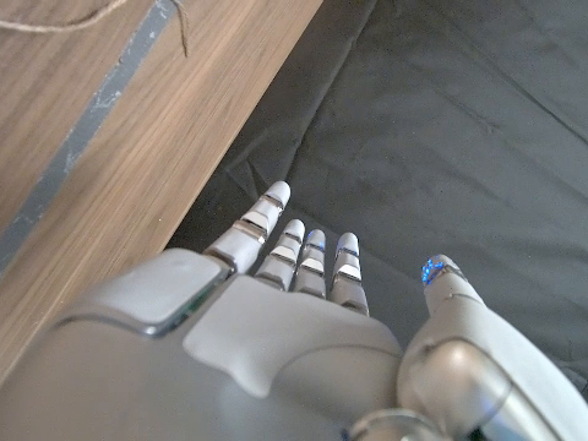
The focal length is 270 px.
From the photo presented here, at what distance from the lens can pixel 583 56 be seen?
45.4 centimetres

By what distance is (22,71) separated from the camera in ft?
0.52

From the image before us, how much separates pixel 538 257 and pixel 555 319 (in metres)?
0.13

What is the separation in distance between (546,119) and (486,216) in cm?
20.1

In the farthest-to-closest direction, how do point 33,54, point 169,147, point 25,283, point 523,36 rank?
point 523,36, point 169,147, point 25,283, point 33,54

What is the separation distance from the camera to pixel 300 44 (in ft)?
1.53

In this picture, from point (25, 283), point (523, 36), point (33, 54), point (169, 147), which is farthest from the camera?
point (523, 36)

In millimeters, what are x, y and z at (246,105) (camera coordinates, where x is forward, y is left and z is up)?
(431, 67, 159)

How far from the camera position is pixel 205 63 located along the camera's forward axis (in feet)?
0.93

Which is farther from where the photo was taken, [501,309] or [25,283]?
[501,309]

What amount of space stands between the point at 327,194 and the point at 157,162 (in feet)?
0.87

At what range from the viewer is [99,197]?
0.858ft

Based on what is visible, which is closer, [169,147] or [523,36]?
[169,147]

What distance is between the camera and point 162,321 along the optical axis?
0.06 m

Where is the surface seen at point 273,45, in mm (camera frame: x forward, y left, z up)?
(401, 25, 227)

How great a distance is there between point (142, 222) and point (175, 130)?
0.12 m

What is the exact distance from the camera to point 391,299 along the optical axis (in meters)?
0.49

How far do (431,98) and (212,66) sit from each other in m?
0.37

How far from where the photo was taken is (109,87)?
207 millimetres

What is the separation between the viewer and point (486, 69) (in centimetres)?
45.7

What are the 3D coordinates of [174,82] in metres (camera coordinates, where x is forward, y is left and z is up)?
(0.262, 0.103, 0.112)

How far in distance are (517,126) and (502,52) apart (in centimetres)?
12.6

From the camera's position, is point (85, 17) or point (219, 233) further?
point (219, 233)
